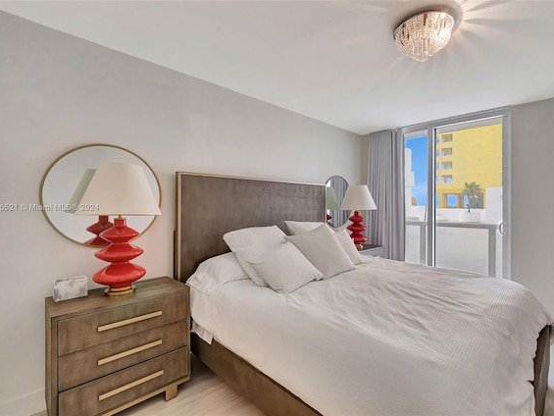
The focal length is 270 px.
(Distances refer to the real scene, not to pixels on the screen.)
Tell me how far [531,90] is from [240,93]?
2826mm

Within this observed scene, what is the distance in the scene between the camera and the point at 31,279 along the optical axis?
1.73 m

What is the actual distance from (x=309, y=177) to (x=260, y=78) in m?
1.43

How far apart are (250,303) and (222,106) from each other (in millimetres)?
1839

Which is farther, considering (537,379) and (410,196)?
(410,196)

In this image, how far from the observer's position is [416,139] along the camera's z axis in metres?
3.84

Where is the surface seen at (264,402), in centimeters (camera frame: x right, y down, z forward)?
(-6, 103, 145)

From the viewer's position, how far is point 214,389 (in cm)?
189

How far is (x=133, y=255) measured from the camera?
1.75 meters

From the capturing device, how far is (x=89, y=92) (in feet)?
6.31

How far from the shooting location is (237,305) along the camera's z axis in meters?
1.67

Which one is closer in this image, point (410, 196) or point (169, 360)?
point (169, 360)

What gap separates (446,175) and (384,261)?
5.85ft

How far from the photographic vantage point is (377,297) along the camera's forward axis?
1639 millimetres

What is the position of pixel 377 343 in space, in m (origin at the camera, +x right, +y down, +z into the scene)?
(0.41, 0.55, 1.09)

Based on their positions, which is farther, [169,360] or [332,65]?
[332,65]

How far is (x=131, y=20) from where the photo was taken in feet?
5.53

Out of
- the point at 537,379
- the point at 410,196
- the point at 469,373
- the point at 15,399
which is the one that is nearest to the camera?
the point at 469,373

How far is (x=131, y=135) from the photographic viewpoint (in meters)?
2.09

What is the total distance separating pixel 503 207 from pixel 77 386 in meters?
4.14

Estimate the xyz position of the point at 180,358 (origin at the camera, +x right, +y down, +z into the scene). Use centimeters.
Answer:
(-63, 100, 183)

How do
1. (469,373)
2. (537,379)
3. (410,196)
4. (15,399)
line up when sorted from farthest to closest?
1. (410,196)
2. (15,399)
3. (537,379)
4. (469,373)

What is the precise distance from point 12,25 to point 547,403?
4052 millimetres
